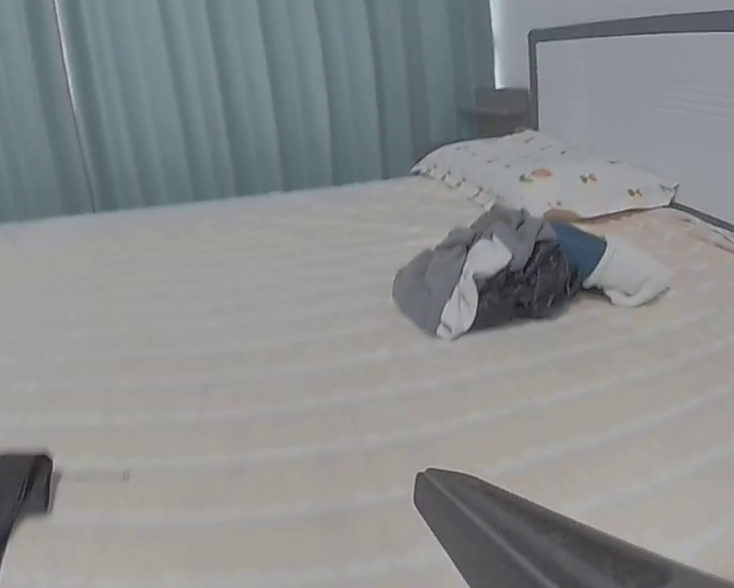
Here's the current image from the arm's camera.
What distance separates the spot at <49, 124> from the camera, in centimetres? 156.9
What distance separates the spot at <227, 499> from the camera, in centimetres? 43.3
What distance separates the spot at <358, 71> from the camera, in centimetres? 180.8
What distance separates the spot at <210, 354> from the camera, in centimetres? 66.4
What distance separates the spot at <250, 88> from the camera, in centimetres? 172.7
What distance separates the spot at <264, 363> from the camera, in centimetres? 64.8
